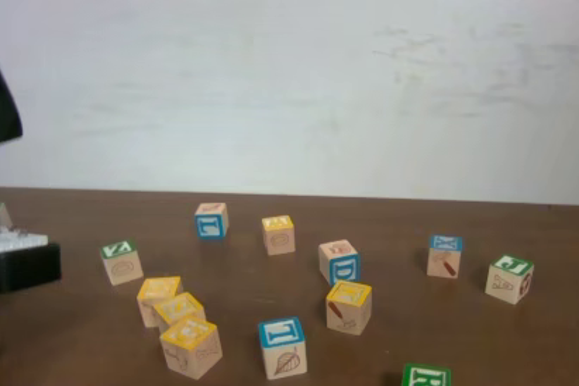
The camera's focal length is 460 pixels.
Judging by the image, how wide do you think the small cube @ (510, 269) is? Tell me briefly.
Answer:
roughly 0.035 m
From the camera, how far is the small cube @ (510, 269)? Tell me briefly.
Answer:
Somewhere near 0.412 m.
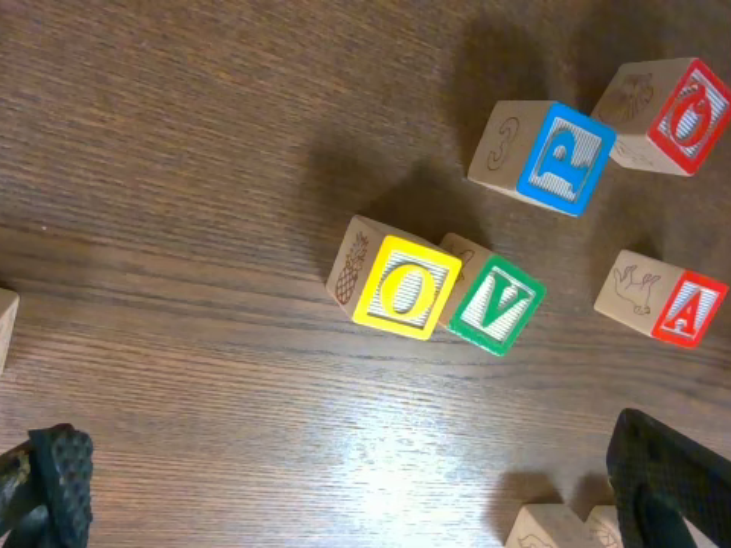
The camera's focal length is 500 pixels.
From the camera, how far is the small cube @ (663, 299)? Tell me briefly.
Answer:
Somewhere near 0.197 m.
